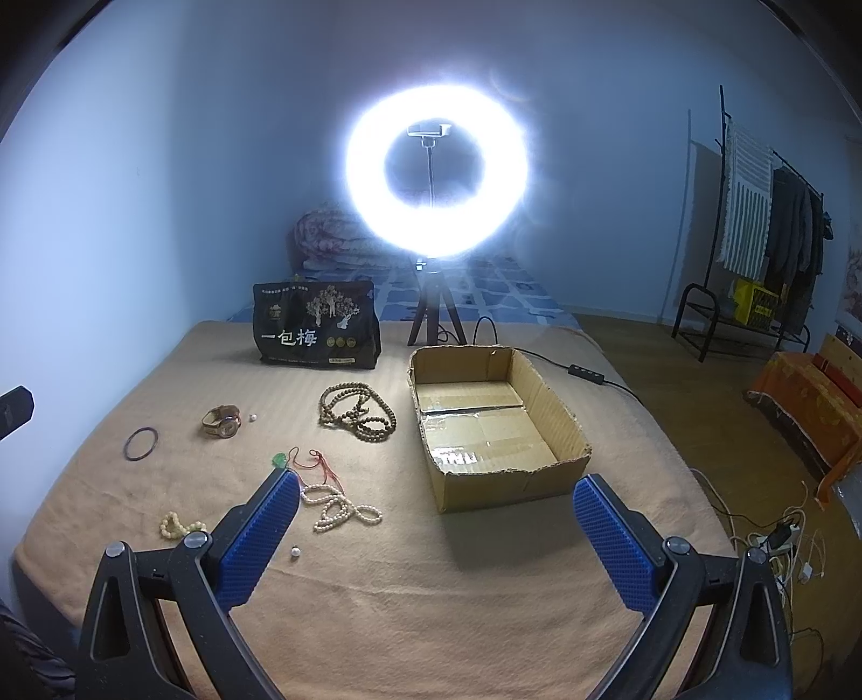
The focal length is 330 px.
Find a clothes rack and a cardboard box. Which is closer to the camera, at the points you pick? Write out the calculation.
Clothes rack: at (710, 312), depth ≈ 141.1 cm
Cardboard box: at (501, 441), depth ≈ 41.9 cm
Comparison: 41.9 < 141.1
Answer: cardboard box
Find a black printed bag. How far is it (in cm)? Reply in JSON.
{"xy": [310, 324], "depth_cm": 55.8}
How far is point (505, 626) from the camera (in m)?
0.218
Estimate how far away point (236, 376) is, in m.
0.533
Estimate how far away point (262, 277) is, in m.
1.030
